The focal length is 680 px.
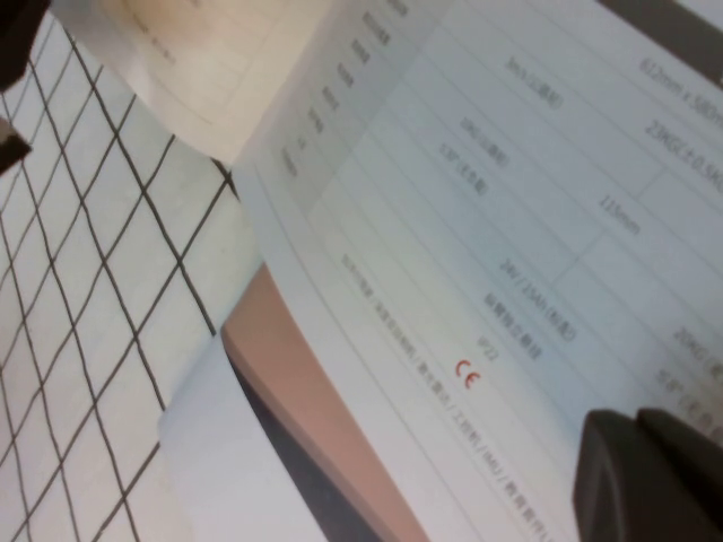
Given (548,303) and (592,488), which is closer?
(592,488)

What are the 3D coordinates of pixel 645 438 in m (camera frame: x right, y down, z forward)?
(0.044, 0.023, 0.105)

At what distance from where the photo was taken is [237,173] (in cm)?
24.9

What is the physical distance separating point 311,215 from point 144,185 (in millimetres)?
127

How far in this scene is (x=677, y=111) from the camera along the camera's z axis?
13.6cm

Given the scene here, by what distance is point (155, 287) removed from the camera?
0.934 ft

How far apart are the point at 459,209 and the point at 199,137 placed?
12.1 centimetres

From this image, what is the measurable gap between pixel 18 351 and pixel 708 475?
365 millimetres

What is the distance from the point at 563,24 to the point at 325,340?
10.1cm

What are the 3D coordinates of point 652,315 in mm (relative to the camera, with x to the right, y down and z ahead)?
(57, 6, 134)

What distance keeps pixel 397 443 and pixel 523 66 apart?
9.7 cm

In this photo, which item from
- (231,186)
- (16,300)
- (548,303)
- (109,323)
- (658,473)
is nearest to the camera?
(658,473)

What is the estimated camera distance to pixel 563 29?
0.16 meters

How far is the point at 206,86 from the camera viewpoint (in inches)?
9.59

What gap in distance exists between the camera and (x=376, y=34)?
20.3 cm

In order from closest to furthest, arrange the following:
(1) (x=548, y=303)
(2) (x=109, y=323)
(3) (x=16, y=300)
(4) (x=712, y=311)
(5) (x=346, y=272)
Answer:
(4) (x=712, y=311) → (1) (x=548, y=303) → (5) (x=346, y=272) → (2) (x=109, y=323) → (3) (x=16, y=300)

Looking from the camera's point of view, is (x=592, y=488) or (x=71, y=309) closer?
(x=592, y=488)

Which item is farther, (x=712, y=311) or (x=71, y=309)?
(x=71, y=309)

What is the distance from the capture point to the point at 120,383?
11.47 inches

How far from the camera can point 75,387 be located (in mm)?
321

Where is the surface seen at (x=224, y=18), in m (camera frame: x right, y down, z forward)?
(-0.046, -0.091, 0.235)

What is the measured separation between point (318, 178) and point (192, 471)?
0.11 meters

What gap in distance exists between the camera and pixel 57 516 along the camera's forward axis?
313 millimetres
